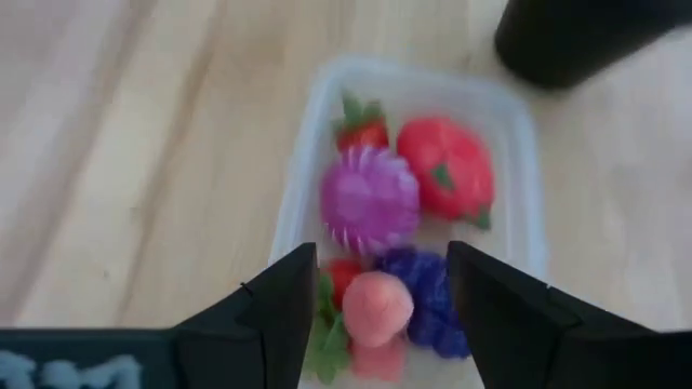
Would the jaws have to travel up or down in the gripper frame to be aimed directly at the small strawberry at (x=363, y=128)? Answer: up
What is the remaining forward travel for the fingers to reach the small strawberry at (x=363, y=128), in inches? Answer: 4.0 inches
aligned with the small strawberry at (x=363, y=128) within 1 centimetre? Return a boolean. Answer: false
